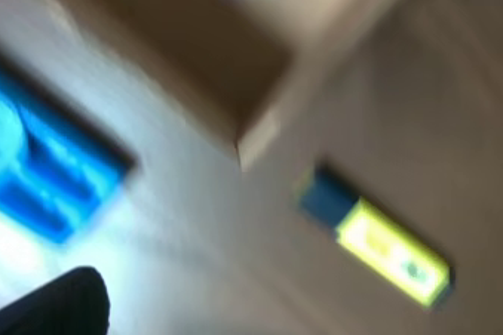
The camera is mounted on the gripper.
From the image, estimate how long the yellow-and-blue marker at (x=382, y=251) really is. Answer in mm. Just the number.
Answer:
113
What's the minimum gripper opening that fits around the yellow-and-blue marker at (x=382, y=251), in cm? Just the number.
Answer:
3.6
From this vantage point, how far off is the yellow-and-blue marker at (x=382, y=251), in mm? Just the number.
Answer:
294
